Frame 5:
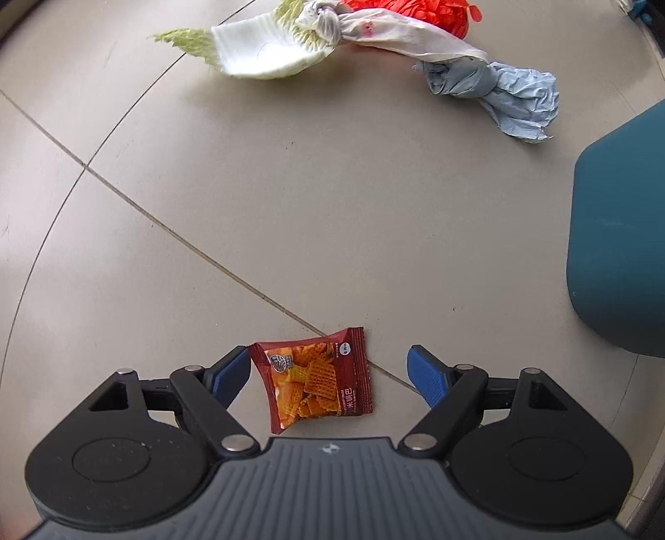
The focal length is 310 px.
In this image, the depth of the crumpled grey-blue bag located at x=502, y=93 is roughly 20 cm.
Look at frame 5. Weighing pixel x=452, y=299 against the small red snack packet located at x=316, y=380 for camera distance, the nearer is the small red snack packet located at x=316, y=380.
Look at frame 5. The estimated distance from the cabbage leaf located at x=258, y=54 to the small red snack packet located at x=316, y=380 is 23 cm.
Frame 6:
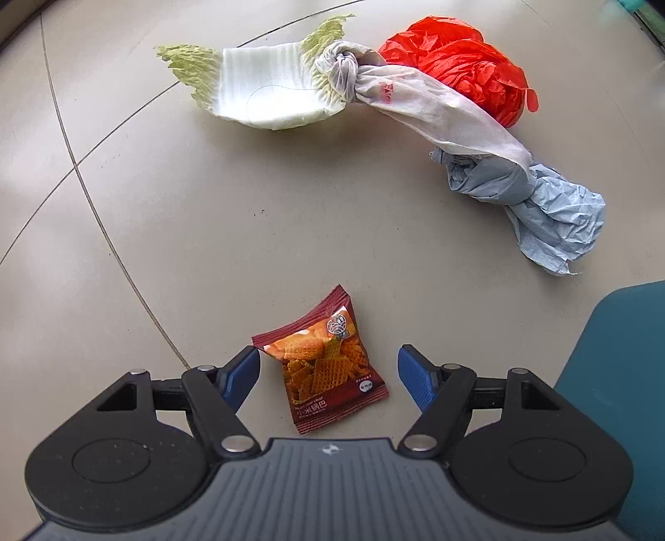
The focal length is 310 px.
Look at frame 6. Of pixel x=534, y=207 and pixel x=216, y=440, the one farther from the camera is pixel x=534, y=207.
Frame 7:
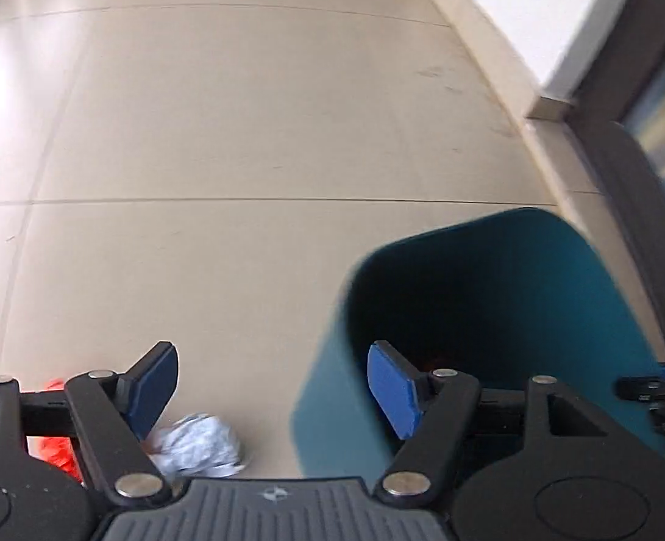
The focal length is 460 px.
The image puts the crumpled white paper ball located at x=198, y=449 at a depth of 40 cm.
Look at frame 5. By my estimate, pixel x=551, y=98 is 19 cm from the camera.
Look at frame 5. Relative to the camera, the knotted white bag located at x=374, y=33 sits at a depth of 17 cm.
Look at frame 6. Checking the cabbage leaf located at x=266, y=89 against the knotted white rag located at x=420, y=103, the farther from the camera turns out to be the cabbage leaf.
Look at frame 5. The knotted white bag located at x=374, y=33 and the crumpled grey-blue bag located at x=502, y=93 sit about 12 cm from each other.
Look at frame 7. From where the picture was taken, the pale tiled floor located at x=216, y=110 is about 67 cm away.
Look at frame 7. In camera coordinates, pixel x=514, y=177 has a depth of 75 cm.
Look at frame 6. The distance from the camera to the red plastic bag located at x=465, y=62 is 16 cm.
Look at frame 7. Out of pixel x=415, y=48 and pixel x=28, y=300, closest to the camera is pixel x=28, y=300.
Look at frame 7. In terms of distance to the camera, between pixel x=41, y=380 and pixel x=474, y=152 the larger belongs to pixel x=474, y=152.
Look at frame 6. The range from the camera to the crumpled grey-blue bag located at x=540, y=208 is 17 cm.
